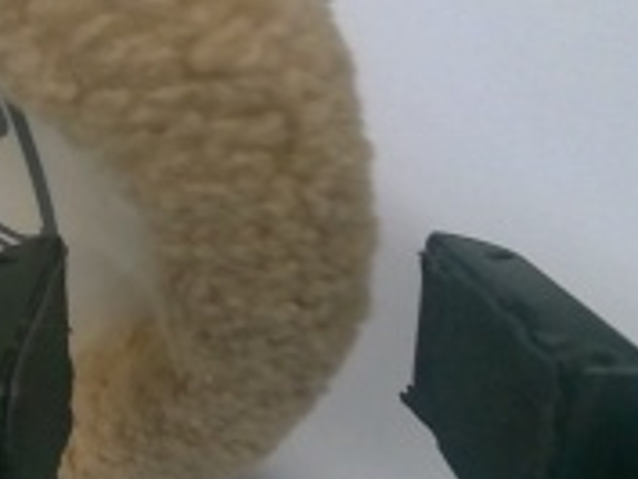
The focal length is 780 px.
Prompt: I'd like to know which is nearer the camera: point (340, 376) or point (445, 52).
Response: Point (340, 376)

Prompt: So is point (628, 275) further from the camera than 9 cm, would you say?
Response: Yep

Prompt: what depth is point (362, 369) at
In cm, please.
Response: 16.5 cm

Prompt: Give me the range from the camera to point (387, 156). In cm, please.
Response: 18.8 cm

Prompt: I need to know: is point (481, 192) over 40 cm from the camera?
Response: Nope

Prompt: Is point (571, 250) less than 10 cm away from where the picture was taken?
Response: Nope

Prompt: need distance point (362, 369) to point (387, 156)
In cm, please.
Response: 5.2 cm

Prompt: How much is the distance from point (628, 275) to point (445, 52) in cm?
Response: 6.8 cm

